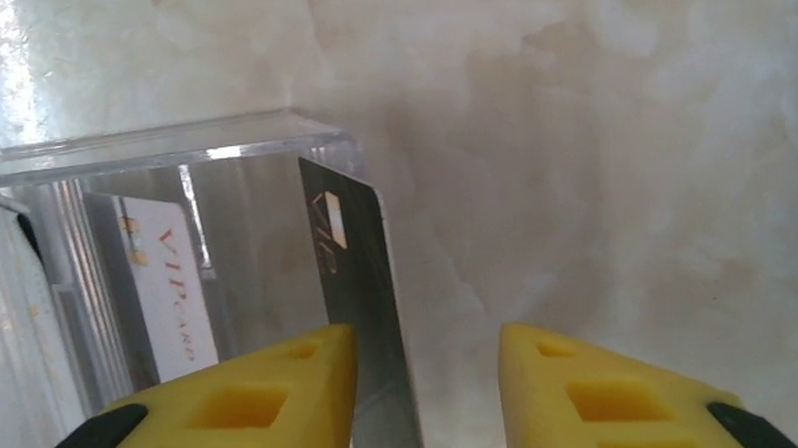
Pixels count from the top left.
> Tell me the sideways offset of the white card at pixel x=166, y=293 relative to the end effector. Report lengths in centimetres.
5.7 centimetres left.
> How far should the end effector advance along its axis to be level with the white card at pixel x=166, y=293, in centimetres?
Approximately 2.0 centimetres.
